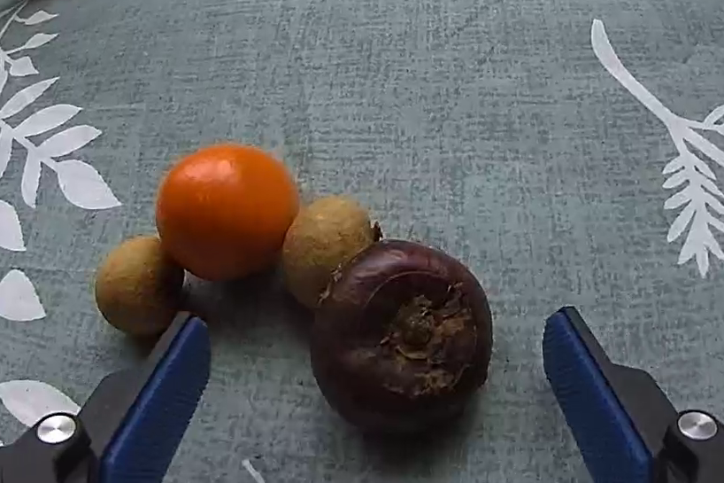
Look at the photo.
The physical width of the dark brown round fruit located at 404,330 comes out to 39 millimeters.
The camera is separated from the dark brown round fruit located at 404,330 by 111 millimeters.
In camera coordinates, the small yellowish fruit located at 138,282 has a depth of 134 millimeters.
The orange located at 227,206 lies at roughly 134 millimeters from the camera.
